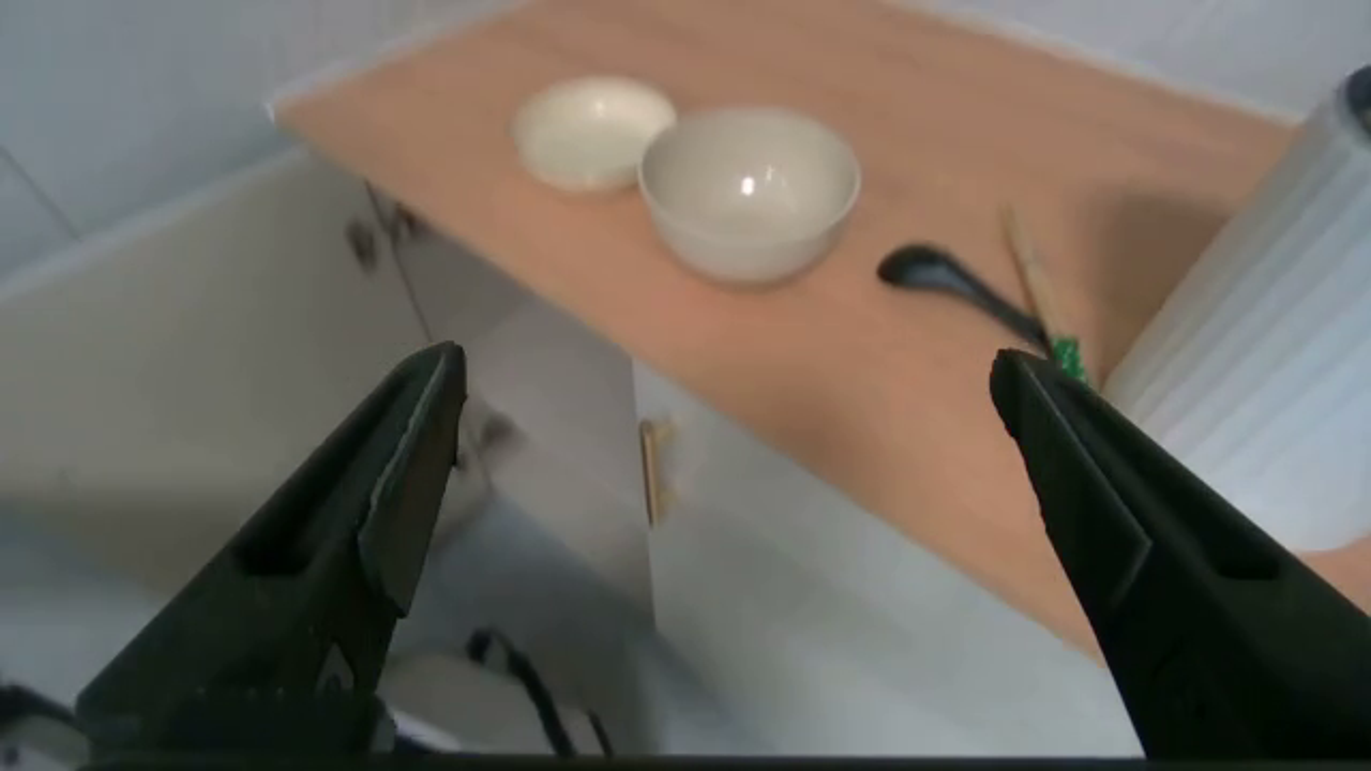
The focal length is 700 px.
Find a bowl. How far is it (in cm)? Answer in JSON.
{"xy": [750, 172], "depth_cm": 51.5}
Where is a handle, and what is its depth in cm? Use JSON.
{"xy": [654, 429], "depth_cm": 55.2}
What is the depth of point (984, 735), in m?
0.530
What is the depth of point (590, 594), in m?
1.163
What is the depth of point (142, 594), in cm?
79.0
